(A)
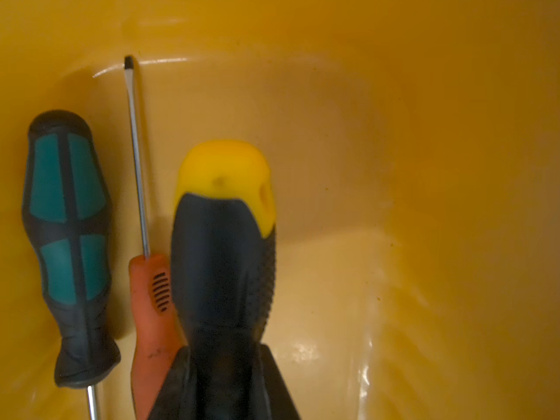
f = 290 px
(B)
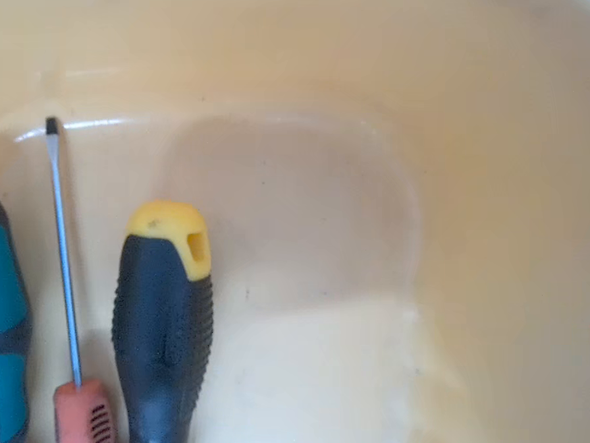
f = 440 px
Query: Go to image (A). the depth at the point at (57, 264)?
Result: 9.1 centimeters
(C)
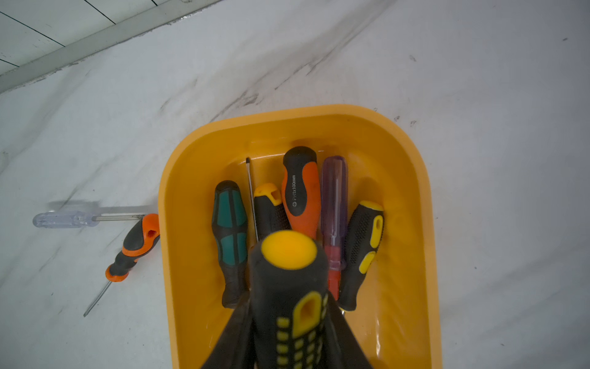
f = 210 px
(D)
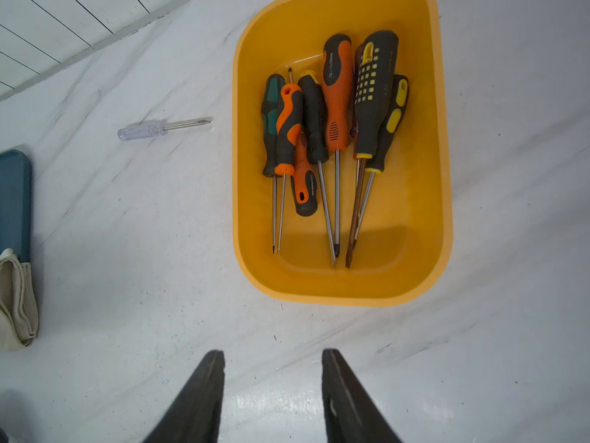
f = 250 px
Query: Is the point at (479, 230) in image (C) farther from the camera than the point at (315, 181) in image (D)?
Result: no
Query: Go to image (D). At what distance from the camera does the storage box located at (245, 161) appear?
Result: 23.0 centimeters
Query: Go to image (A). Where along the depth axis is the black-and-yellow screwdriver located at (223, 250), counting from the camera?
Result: 6.3 centimeters
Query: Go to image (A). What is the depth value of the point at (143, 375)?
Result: 10.7 centimeters
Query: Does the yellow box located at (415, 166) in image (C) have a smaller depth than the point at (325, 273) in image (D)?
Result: yes
